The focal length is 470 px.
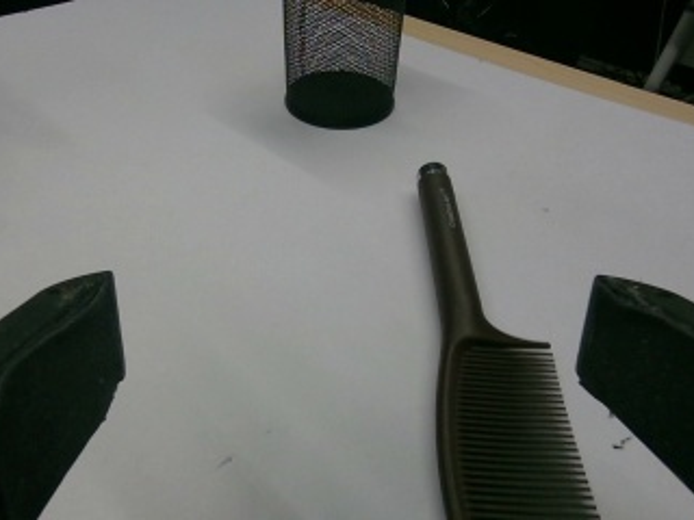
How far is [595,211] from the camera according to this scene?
28.3cm

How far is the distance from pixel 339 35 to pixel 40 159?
21.1cm

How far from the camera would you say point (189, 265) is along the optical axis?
23.5 cm

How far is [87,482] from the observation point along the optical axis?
6.25 inches

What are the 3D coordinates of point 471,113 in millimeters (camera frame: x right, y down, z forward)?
(92, -109, 358)

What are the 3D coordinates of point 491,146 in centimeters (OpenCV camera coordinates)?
(9.7, -7.7, 32.7)

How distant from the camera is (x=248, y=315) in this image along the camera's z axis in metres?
0.216

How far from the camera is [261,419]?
0.180 metres

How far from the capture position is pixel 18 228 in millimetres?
247

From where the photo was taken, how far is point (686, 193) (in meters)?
0.298

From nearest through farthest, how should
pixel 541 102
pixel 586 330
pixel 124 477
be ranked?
pixel 586 330 < pixel 124 477 < pixel 541 102

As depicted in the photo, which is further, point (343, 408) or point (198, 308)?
point (198, 308)

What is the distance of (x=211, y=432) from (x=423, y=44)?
405 mm

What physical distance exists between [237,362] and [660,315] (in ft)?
0.514

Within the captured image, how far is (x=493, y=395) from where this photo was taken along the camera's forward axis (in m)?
0.181

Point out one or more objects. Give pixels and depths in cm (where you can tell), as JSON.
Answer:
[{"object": "comb", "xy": [480, 375], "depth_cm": 18.7}, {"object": "black wire-mesh pen cup", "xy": [341, 59]}]

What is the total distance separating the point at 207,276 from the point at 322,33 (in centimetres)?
17.2

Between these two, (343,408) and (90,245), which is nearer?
(343,408)
